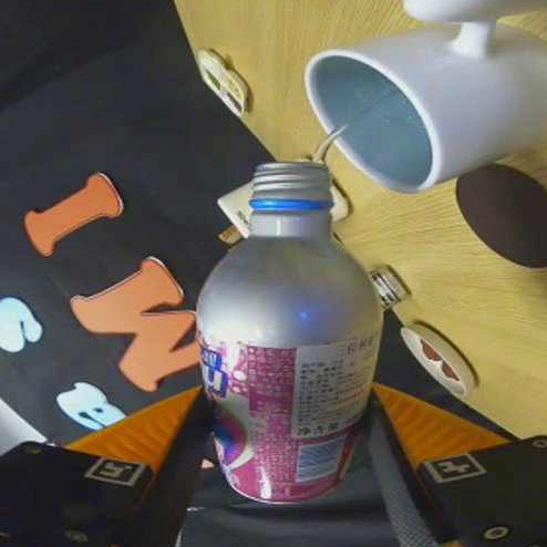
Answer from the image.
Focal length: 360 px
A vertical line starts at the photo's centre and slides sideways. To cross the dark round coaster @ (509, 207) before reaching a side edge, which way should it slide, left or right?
right
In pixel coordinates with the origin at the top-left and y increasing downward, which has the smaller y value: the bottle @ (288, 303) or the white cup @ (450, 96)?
the white cup
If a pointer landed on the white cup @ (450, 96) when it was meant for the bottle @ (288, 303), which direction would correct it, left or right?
left
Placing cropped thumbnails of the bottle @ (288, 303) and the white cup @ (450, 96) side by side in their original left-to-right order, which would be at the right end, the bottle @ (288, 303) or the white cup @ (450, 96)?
the white cup
